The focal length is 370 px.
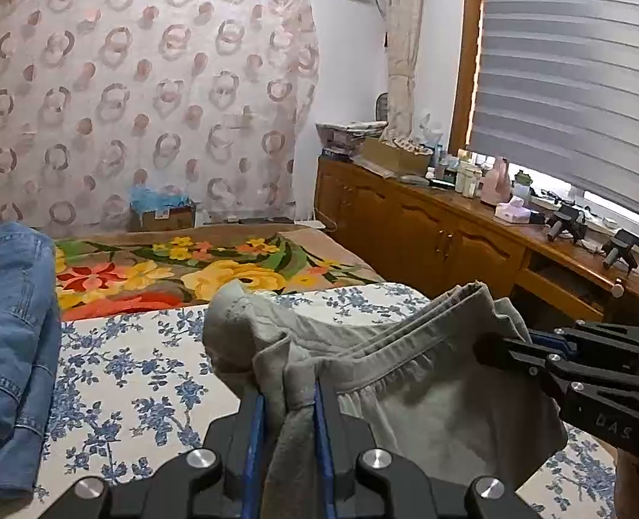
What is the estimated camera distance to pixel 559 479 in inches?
10.04

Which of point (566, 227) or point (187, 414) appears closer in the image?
point (187, 414)

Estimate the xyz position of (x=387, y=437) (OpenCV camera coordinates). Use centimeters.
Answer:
(2.9, 7.2, 13.8)

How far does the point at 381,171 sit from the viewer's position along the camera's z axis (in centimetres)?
192.3

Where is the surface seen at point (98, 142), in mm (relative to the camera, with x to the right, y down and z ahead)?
(-1155, -656, 1649)

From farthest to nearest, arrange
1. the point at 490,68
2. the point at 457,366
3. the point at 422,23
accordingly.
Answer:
the point at 422,23 → the point at 490,68 → the point at 457,366

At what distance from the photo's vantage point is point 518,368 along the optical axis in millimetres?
172

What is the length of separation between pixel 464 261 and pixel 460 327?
1391 mm

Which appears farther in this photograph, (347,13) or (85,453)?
(347,13)

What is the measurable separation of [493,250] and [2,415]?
1.497 meters

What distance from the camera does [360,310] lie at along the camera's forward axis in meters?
0.507

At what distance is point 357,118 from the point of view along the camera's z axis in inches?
94.40

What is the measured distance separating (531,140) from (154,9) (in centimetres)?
205.2

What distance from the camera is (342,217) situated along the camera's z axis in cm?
222.1

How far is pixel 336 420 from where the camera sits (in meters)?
0.092

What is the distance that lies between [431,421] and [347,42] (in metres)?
2.491

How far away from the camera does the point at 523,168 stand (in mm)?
1647

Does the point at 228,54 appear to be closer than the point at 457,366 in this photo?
No

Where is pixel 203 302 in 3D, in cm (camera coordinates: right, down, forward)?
(-32.1, 11.7, 98.5)

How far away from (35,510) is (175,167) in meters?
2.007

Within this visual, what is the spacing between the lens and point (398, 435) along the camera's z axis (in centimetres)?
14.3

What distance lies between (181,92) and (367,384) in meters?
2.060

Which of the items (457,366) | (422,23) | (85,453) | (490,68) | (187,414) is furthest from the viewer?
(422,23)
